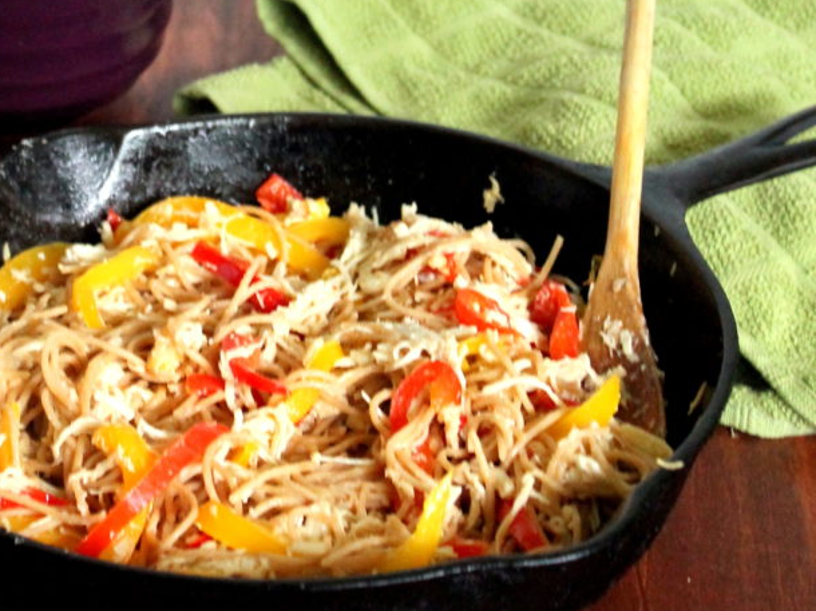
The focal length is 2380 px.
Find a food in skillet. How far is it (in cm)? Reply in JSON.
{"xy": [273, 395], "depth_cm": 69.2}
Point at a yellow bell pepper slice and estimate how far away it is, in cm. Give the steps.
Location: (131, 475)
Endpoints: (125, 424), (127, 560)
Size in pixels = √((127 − 125)² + (560 − 424)²) = 136 px
Real size ≈ 3.8 cm
Depth = focal length × real size ÷ size in pixels = 2380 × 3.8 ÷ 136 = 66.5 cm
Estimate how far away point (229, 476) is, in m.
0.66
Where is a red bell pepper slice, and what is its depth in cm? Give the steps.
Location: (150, 487)
Endpoints: (78, 552), (222, 424)
Size in pixels = √((222 − 78)² + (552 − 424)²) = 193 px
Real size ≈ 5.3 cm
Depth = focal length × real size ÷ size in pixels = 2380 × 5.3 ÷ 193 = 65.4 cm
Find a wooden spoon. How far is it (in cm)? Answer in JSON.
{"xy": [620, 258], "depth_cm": 71.2}
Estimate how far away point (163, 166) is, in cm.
79.1
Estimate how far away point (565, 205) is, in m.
0.76
